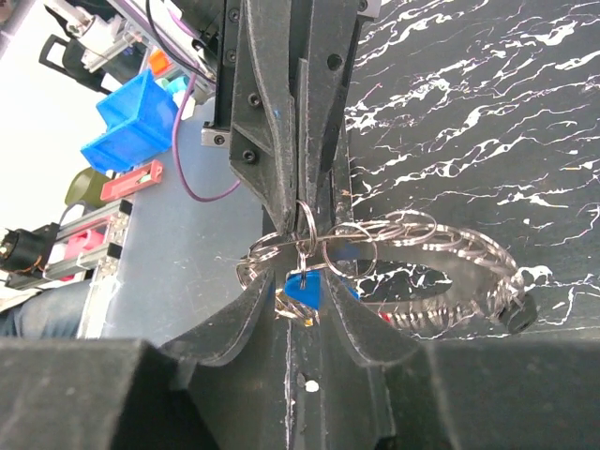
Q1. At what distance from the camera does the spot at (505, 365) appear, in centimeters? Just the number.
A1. 3.2

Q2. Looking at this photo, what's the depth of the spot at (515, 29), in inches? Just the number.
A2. 19.1

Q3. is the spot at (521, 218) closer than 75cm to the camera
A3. Yes

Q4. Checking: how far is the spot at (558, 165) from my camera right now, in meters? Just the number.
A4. 0.390

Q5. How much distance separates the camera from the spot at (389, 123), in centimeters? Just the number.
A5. 53.6

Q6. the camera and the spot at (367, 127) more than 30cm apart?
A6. Yes

